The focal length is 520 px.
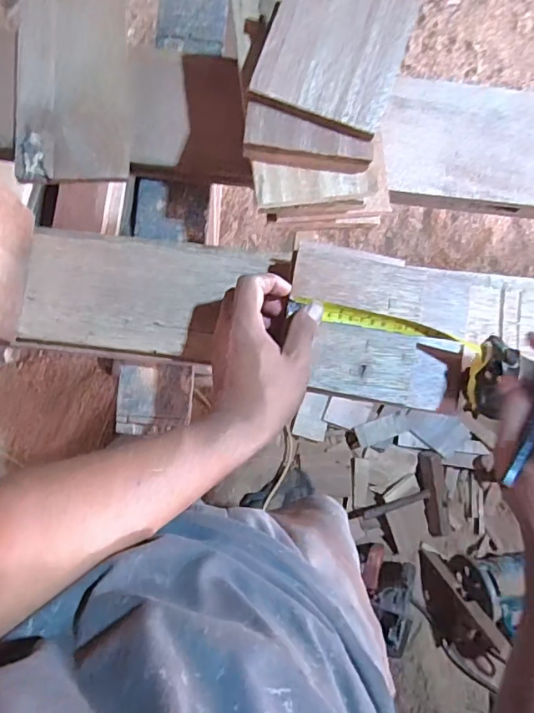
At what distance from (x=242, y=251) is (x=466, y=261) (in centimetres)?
98.5

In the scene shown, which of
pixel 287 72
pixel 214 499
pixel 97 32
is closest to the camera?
pixel 287 72

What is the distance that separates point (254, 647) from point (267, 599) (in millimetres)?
61

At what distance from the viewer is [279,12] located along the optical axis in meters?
0.417

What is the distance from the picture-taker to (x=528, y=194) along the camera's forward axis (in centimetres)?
55.3

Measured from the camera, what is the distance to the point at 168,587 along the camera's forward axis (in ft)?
1.011

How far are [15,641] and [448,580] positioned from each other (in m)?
1.113

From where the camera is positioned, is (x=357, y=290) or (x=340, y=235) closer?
(x=357, y=290)

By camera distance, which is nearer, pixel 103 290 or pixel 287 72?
pixel 287 72

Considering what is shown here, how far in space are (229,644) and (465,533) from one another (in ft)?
3.645

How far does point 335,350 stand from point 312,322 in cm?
3.6

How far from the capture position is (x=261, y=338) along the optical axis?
41.3cm

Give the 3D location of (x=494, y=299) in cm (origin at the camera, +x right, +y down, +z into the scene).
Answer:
(23.1, -5.8, 53.2)

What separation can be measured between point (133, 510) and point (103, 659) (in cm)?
10.0

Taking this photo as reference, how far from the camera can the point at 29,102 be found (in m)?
0.513

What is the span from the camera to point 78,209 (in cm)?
110.5

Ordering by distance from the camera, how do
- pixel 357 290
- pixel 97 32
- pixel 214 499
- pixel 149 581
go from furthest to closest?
pixel 214 499
pixel 97 32
pixel 357 290
pixel 149 581

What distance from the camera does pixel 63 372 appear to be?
1.255m

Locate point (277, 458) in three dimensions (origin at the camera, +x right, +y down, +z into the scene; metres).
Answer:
(0.025, 0.252, 1.270)

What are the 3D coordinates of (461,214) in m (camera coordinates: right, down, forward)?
(0.500, -0.364, 1.340)

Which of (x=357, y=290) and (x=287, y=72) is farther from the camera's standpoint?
(x=357, y=290)

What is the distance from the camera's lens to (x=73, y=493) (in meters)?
0.311

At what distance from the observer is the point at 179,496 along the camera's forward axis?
1.181 ft
